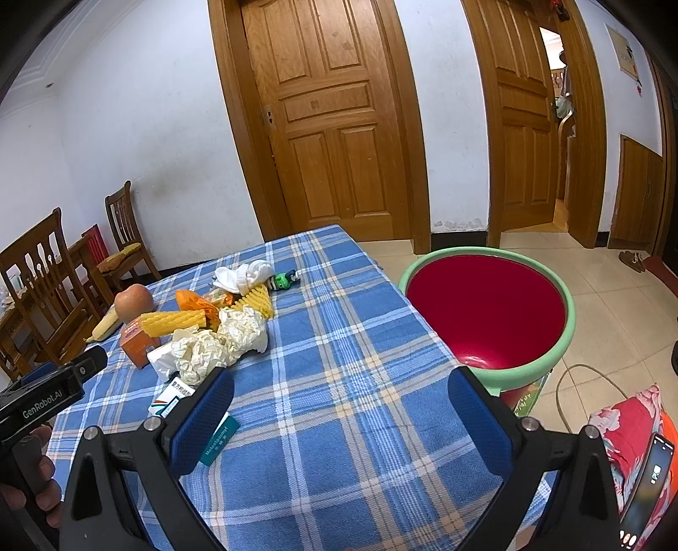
estimated depth of the surface at (209,157): 122.5 centimeters
farther from viewpoint the surface at (290,443) vs the surface at (359,510): the surface at (290,443)
further back: the surface at (409,147) or the surface at (356,293): the surface at (409,147)
straight-line distance the surface at (290,443) to the surface at (359,509): 7.2 centimeters
farther from viewpoint the surface at (359,509) vs the surface at (231,319): the surface at (231,319)
